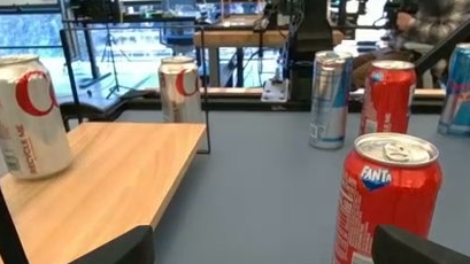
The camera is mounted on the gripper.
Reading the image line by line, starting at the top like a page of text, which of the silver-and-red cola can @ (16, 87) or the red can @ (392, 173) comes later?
the red can
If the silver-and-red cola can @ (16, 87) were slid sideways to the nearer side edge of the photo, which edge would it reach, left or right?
left
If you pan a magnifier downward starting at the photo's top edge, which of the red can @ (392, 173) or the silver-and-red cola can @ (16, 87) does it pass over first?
the silver-and-red cola can
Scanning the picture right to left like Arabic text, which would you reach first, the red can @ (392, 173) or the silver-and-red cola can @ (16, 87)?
the red can
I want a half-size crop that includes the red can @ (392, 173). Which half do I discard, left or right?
left
